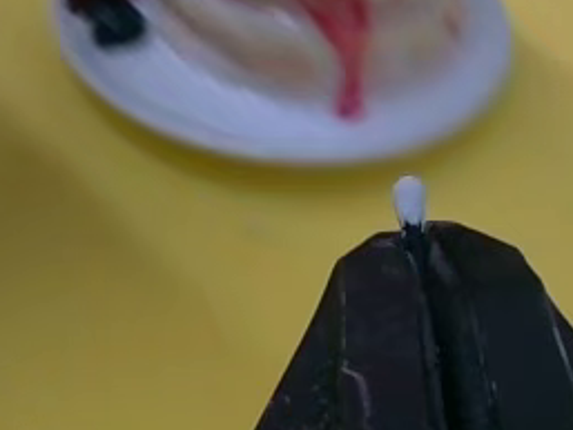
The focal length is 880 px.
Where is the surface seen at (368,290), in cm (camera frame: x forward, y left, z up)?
(7.9, -0.8, -0.7)

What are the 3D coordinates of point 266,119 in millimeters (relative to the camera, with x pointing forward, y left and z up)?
(205, 4, 22)

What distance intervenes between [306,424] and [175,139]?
15.1 cm

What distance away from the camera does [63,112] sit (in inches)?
8.46

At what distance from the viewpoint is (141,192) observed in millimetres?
202

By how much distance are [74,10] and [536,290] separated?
0.563ft

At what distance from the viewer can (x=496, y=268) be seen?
0.08m

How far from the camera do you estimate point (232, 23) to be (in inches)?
7.82

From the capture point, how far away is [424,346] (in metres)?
0.07

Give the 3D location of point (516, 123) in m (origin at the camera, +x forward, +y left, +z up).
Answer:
(0.233, -0.063, 0.025)

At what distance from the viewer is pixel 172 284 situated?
0.19 m

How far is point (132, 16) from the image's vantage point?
8.45 inches

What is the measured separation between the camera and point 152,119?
20.1 cm

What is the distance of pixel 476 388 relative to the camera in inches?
2.67

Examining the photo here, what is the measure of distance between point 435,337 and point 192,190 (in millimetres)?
135
